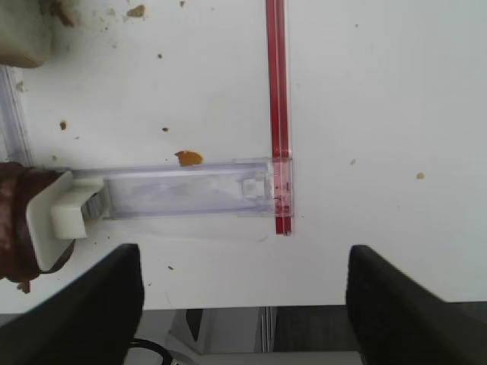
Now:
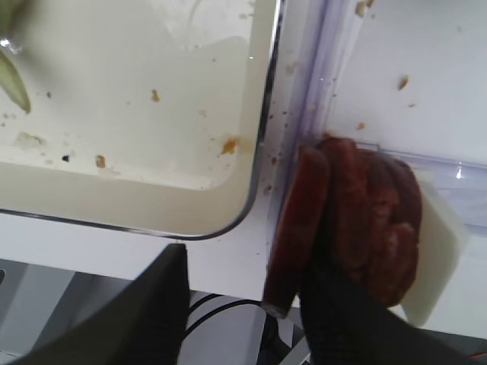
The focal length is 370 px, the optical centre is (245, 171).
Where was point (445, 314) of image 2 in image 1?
[190, 288]
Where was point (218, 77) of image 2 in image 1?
out of view
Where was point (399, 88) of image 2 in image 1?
[62, 129]
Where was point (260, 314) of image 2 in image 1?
[160, 357]
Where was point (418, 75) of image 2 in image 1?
[70, 119]
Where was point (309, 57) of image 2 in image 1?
[3, 122]
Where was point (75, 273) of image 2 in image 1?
out of view
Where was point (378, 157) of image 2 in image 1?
[26, 171]
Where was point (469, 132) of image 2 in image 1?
[121, 147]
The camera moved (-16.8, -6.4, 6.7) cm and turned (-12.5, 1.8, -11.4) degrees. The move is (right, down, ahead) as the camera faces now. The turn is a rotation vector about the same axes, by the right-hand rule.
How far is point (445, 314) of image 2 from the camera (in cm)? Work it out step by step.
In image 1: (190, 288)
Lens distortion: small
Without the rotation = (190, 288) rotated by (12.5, -1.8, 11.4) degrees = (167, 191)
Parallax in x = 167 - 445 = -278 px
Pixels from centre = 167 - 245 = -78 px
Depth = (focal length * move right - pixels from centre * move ahead) / parallax = (370 * (-16.8) - (-78) * 6.7) / (-278) = (-6216 - (-522.6)) / (-278) = -5693.4 / (-278) = 20.5 cm
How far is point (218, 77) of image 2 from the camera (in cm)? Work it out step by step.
In image 1: out of view, so can't triangulate
Depth by eye: about 14.9 cm
